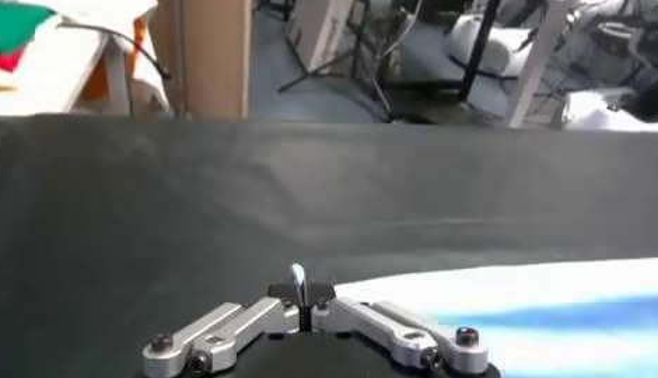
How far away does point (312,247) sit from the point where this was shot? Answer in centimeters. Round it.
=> 34 centimeters
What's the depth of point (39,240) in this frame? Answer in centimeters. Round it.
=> 30 centimeters
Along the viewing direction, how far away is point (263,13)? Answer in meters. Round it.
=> 3.36 meters
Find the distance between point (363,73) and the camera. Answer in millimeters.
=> 2531 millimeters
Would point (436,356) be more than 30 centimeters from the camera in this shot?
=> No
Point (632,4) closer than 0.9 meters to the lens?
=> No
